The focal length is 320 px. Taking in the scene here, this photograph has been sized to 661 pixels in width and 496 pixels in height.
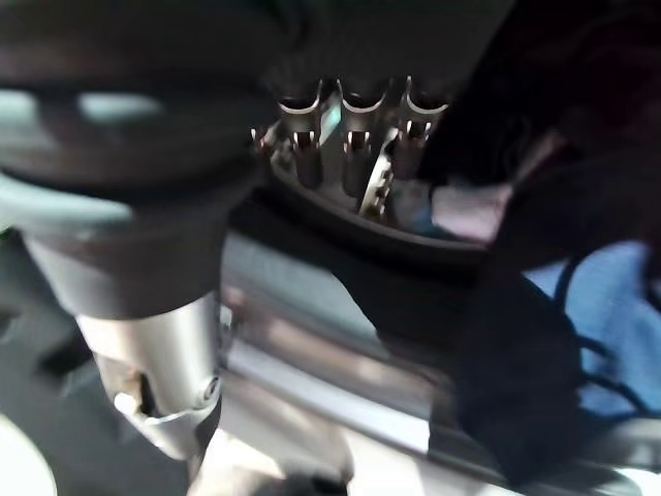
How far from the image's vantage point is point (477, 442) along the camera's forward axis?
0.144 m

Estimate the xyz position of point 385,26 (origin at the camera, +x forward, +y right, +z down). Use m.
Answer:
(0.056, 0.012, -0.041)

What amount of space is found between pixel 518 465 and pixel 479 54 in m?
0.150

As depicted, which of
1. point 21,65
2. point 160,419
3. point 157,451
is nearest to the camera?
point 21,65

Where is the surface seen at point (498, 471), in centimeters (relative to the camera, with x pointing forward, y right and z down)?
(14.1, 7.9, 9.0)

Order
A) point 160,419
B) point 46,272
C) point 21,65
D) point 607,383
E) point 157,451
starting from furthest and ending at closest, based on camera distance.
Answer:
point 157,451, point 607,383, point 160,419, point 46,272, point 21,65

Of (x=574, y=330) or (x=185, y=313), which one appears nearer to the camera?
(x=185, y=313)

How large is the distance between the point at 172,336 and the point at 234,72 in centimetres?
5.4

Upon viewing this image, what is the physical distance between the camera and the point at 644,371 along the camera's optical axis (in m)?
0.110

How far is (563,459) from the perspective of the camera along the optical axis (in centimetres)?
12.5

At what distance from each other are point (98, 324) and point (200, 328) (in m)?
0.020

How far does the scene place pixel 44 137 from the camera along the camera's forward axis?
4.3 cm

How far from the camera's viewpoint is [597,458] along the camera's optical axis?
0.119 m

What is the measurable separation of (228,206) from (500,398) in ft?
0.432

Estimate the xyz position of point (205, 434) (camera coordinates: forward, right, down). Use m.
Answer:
(0.096, -0.032, 0.050)

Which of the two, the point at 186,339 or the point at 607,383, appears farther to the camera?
the point at 607,383

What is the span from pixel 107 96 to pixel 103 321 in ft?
0.148

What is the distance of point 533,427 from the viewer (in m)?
0.127

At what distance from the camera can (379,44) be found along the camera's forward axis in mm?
60

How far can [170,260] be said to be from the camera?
0.201 ft

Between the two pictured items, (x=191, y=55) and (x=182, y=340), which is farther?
(x=182, y=340)

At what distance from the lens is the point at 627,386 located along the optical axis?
113mm

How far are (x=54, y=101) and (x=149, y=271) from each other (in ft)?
0.097
